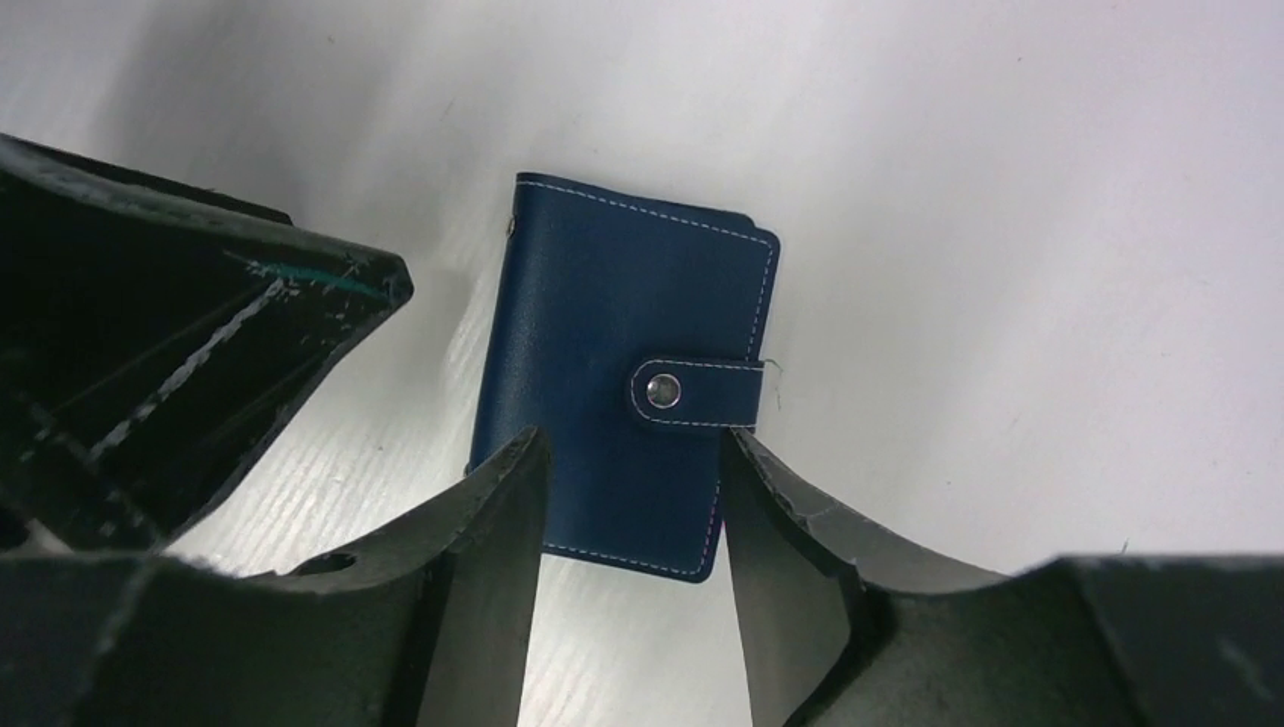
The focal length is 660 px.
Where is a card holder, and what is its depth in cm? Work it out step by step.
Pixel: (621, 333)
Opposite edges: (590, 560), (652, 200)
Size in the image = √((652 − 590)² + (560 − 200)²) = 365 px
True size ≈ 10.4 cm
Distance from the camera = focal length × true size / size in the image = 660 × 10.4 / 365 = 18.8 cm
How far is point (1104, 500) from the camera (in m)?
0.215
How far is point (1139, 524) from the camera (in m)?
0.217
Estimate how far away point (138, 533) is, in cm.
10.9
